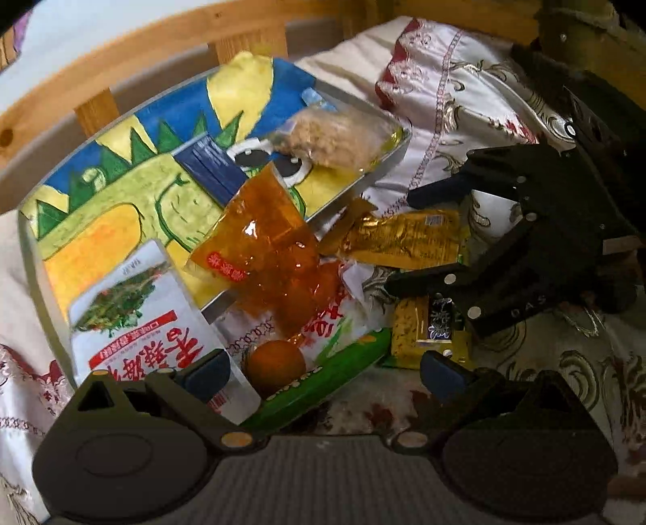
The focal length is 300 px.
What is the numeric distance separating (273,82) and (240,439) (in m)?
0.37

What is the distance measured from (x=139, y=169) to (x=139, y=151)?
0.03 m

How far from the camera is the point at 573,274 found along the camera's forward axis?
10.9 centimetres

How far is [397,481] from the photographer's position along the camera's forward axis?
4.6 cm

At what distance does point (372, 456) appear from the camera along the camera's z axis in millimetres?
54

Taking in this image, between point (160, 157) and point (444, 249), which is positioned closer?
point (444, 249)

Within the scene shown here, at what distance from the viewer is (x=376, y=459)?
53 mm

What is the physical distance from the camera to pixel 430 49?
29.2 centimetres

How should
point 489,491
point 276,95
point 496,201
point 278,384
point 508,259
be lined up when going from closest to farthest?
point 489,491 < point 508,259 < point 278,384 < point 496,201 < point 276,95

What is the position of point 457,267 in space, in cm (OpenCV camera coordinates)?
(7.4, -0.7, 15.6)

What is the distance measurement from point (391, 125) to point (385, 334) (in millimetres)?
201

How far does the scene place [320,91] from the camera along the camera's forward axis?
0.29 metres

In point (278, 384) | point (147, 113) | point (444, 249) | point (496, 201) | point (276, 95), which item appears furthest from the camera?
point (276, 95)

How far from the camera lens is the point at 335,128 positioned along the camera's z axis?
240 millimetres

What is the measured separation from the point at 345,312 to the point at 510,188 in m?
0.14

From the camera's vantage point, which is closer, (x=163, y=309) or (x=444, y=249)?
(x=163, y=309)

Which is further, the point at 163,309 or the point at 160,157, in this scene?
the point at 160,157

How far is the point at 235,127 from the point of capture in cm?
28.4

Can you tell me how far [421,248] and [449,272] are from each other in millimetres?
48

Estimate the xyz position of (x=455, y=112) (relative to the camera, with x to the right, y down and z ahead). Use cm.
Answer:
(14.1, -18.2, 26.5)

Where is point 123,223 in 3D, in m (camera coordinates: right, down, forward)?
(-0.184, -0.052, 0.225)

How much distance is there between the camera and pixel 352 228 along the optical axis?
0.746 ft
